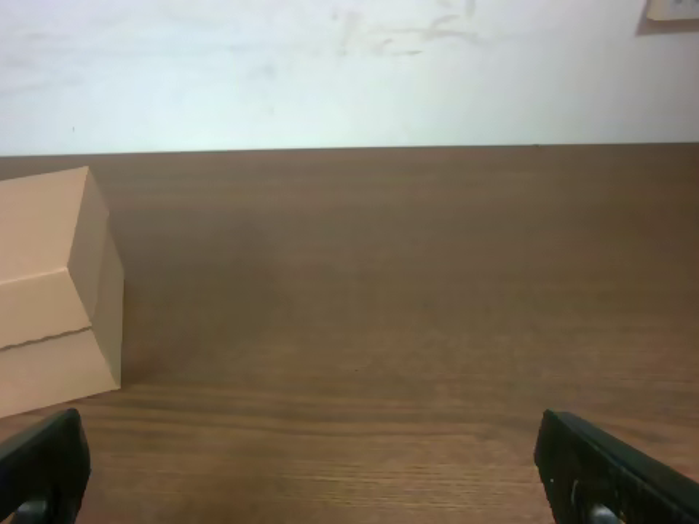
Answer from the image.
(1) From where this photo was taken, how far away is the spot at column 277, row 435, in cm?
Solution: Looks like 27 centimetres.
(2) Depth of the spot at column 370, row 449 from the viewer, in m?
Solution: Approximately 0.27 metres.
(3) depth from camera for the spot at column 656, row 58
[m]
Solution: Looks like 0.56 metres.
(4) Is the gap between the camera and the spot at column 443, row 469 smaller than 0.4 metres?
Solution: yes
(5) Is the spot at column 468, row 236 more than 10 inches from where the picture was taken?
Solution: yes
